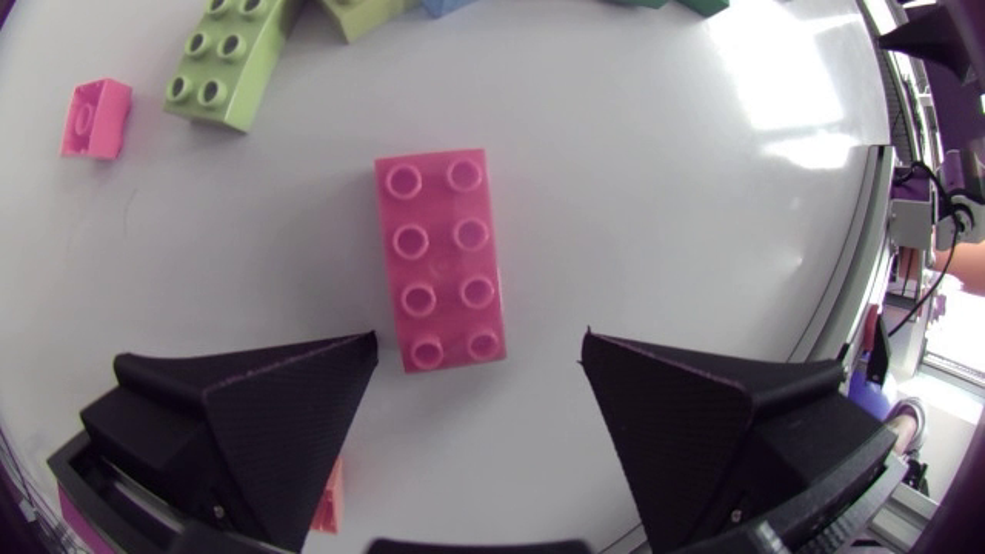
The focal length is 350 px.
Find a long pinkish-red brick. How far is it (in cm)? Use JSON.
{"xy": [442, 257], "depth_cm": 9.4}
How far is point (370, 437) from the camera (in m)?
0.117
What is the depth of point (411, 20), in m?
0.102
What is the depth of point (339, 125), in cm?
10.3
